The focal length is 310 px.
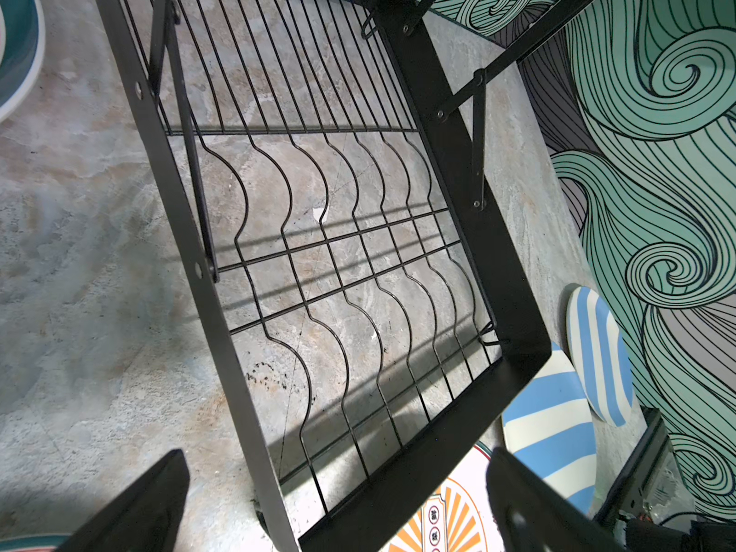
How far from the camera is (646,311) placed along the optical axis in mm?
629

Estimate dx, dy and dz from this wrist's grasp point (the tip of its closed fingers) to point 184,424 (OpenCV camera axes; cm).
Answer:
(-10.0, 3.0, 7.8)

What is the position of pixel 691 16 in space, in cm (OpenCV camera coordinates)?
(50.6, -38.3, 55.3)

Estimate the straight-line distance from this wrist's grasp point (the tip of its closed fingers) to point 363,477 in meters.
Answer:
0.164

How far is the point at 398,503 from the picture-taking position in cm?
19.5

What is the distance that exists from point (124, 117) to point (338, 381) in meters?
0.227

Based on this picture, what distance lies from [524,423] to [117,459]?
0.377m

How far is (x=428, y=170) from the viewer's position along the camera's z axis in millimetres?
361

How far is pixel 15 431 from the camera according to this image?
13.0 centimetres

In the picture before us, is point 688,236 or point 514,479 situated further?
point 688,236

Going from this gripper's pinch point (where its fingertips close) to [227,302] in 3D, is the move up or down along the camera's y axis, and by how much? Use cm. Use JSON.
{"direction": "up", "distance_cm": 3.5}

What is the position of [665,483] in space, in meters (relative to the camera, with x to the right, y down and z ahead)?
(0.482, 0.317, 0.550)

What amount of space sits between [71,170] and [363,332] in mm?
219

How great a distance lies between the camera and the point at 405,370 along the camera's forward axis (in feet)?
0.906

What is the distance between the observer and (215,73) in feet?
0.762

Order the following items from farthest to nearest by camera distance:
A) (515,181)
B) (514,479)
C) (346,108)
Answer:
(515,181) > (346,108) > (514,479)

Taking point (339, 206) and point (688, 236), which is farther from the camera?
point (688, 236)

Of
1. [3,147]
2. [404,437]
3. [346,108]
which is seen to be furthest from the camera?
[346,108]

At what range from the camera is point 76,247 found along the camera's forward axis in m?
0.160

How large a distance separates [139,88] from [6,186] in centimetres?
8.8

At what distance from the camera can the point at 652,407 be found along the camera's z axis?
2.095ft

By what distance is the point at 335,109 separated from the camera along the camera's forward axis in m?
0.300

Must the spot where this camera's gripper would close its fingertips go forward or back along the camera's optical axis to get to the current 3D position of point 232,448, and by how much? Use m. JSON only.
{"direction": "forward", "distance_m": 0.090}

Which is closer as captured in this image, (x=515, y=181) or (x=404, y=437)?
(x=404, y=437)

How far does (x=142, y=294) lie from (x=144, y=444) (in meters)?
0.080

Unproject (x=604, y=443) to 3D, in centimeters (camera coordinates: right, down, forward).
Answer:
(33.3, 22.4, 47.2)

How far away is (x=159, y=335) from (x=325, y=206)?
153mm
